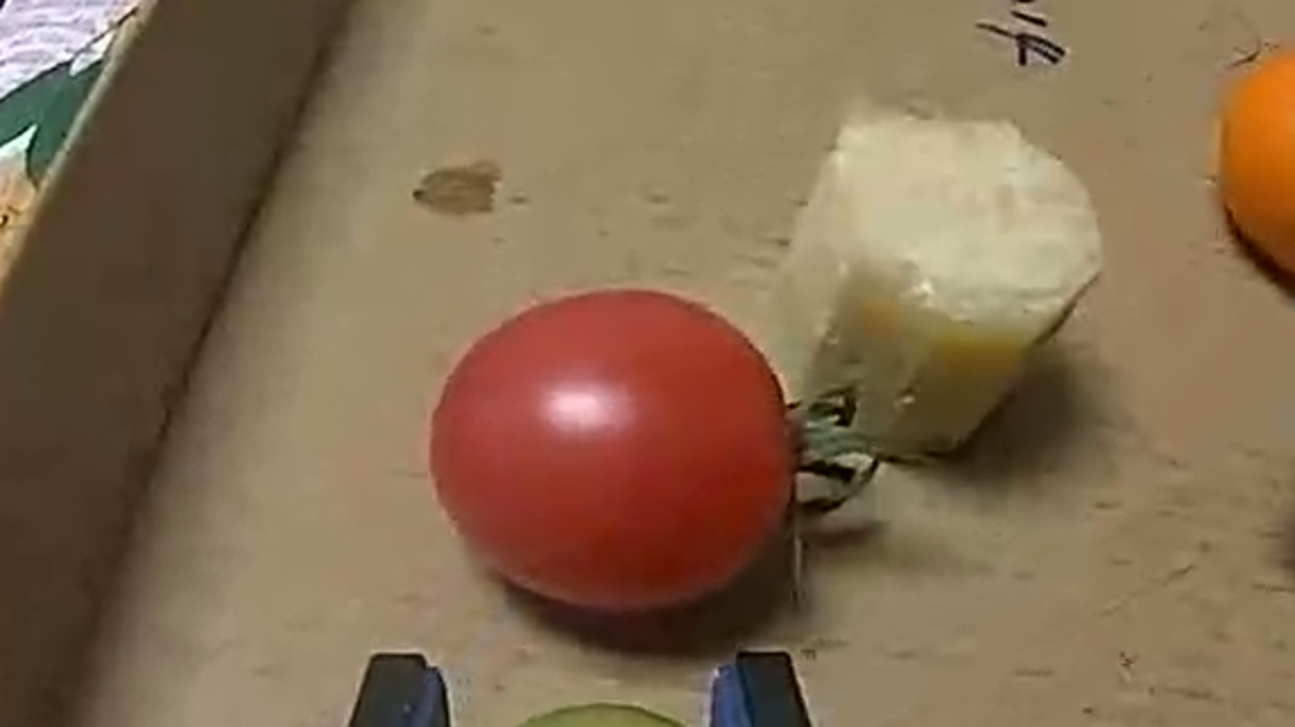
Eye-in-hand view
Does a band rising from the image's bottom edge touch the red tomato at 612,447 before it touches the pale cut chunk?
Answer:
yes
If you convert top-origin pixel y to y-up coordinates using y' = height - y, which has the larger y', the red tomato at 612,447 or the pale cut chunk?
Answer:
the pale cut chunk
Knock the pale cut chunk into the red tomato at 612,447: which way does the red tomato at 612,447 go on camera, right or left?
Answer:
left
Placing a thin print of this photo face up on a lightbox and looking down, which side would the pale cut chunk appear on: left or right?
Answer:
right
